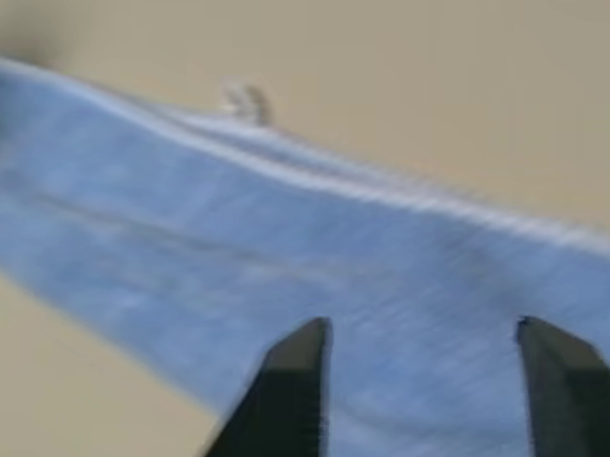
From the surface at (164, 271), how far is the surface at (137, 427)? Roughly 6.9 centimetres.
Determine the additional camera distance of the surface at (164, 271) over the surface at (409, 272). Roughly 6.5 centimetres.
Give me the range from the camera to the surface at (210, 406). Roughly 28.5 centimetres.
am i right that the surface at (505, 29) is further from camera than the surface at (449, 297) Yep.
Depth to the surface at (137, 427), please. Roughly 30.1 centimetres.
How far from the surface at (409, 272) is the surface at (212, 274)? Roughly 9.2 centimetres.
Checking: how far is the surface at (212, 274) from my camera right now? Roughly 30.2 centimetres.
